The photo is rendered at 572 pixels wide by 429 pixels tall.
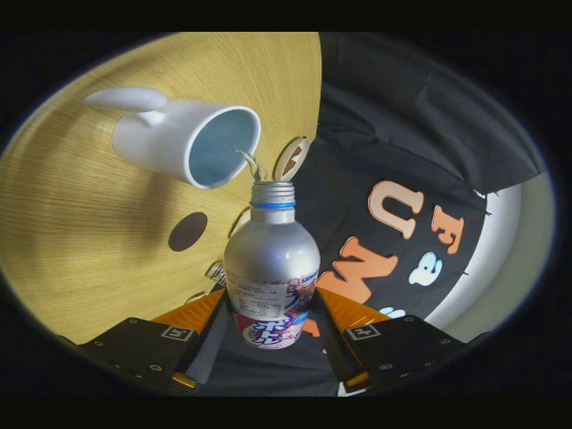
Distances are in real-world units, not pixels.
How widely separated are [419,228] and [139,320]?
930 mm

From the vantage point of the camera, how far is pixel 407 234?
704mm

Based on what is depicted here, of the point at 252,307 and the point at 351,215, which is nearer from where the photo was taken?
the point at 252,307

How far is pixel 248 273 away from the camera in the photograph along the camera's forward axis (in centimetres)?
10.6

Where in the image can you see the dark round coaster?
[187, 232]

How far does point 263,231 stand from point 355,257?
2.306 feet

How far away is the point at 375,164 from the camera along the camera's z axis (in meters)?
0.741

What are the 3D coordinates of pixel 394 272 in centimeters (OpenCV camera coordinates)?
(48.2, 28.3, 70.1)

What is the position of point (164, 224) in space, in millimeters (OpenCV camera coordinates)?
(-161, 15, 218)

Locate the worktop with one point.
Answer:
[75,238]

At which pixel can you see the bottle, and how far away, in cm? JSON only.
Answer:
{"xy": [271, 268], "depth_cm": 10.4}

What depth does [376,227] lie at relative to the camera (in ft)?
2.378

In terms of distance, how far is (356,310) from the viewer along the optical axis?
0.335 ft

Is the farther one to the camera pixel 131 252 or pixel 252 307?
pixel 131 252

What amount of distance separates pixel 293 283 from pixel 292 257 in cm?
2.0

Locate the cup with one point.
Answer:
(189, 143)

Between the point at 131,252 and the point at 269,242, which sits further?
the point at 131,252

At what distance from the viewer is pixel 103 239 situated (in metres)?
0.125

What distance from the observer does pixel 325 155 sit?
0.749 metres

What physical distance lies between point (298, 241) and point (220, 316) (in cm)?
7.8

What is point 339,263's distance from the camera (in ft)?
2.368

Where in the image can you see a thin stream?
(251,163)
